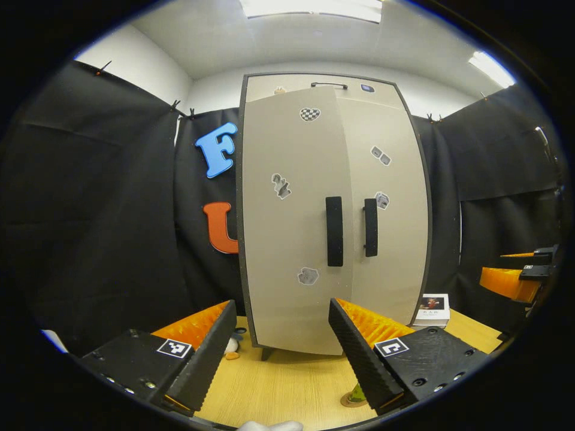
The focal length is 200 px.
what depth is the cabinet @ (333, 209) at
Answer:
Estimated at 35.0 centimeters.
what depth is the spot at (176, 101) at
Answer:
Estimated at 81.6 centimeters.
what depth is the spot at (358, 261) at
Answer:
Estimated at 39.0 centimeters.
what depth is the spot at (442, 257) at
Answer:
Estimated at 73.5 centimeters.
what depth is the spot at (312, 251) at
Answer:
Estimated at 37.6 centimeters.
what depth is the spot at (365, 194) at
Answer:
Estimated at 39.1 centimeters.
